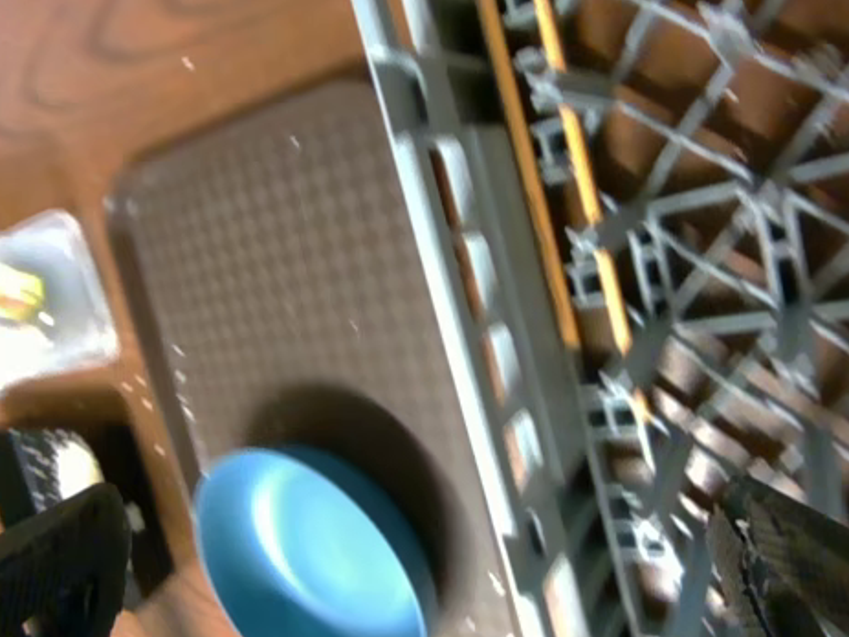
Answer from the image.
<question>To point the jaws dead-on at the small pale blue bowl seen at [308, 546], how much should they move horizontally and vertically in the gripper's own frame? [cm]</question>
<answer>8.0 to the left, 28.0 down</answer>
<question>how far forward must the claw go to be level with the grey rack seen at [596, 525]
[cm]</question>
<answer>15.9</answer>
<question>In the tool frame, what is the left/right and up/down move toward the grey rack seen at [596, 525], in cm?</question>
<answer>9.4 to the right, 15.3 down</answer>
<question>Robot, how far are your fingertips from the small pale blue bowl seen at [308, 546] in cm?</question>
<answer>39.5</answer>
